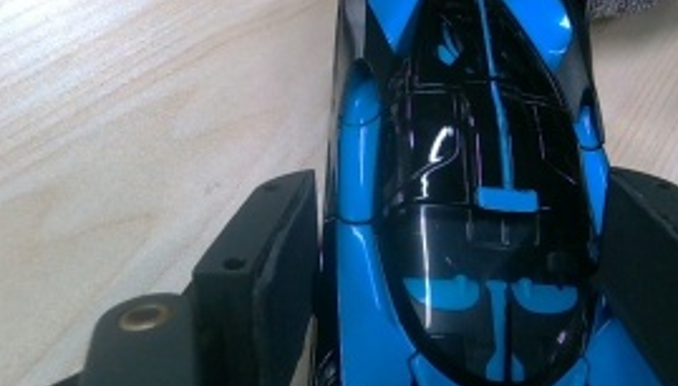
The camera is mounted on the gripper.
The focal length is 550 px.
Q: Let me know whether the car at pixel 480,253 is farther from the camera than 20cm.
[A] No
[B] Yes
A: [A] No
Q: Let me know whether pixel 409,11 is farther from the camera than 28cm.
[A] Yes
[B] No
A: [B] No
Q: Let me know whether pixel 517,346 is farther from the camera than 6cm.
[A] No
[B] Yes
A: [B] Yes
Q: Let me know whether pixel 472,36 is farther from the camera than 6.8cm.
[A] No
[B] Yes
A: [B] Yes
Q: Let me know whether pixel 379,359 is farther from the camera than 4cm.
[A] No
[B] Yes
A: [B] Yes
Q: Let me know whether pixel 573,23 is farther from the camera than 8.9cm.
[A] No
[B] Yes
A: [B] Yes
